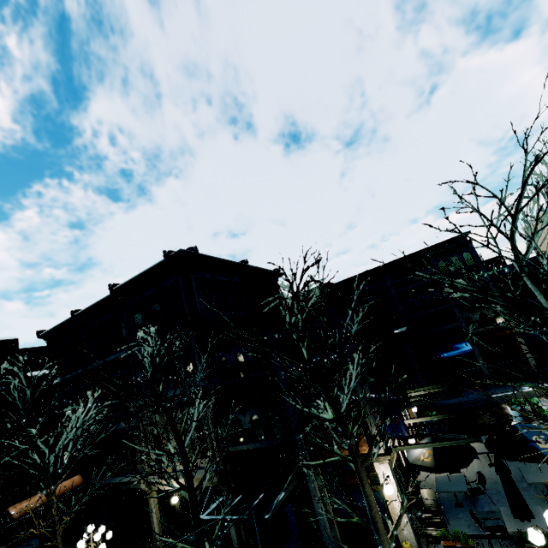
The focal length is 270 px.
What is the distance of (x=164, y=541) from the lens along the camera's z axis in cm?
1372

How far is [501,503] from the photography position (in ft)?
34.4

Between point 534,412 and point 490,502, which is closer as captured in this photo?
point 490,502

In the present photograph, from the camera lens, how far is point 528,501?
10219 mm

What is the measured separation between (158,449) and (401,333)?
59.3 ft

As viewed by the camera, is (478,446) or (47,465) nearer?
(47,465)

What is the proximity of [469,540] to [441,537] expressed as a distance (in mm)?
749

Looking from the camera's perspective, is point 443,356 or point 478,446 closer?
point 478,446

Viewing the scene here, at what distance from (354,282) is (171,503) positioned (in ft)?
70.7

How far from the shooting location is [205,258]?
52.0ft

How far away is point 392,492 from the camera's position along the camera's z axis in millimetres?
8859

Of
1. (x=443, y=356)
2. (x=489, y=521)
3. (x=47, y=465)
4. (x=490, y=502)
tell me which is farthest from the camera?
(x=443, y=356)

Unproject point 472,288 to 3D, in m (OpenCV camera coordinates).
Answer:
(4.14, 0.30, 5.73)

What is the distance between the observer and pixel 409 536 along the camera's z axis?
29.5 feet

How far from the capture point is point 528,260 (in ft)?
14.5

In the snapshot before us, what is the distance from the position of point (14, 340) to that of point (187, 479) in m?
24.8

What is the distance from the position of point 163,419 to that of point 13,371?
59.8 ft

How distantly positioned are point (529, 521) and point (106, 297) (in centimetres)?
2129

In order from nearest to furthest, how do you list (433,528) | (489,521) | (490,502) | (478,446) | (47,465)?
(433,528) → (489,521) → (490,502) → (47,465) → (478,446)

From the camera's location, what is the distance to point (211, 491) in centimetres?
1269

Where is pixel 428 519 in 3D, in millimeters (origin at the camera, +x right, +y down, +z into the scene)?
(5619, 8918, 9961)

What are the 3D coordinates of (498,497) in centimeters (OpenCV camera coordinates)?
(888, 884, 1082)

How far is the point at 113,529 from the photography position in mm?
16031
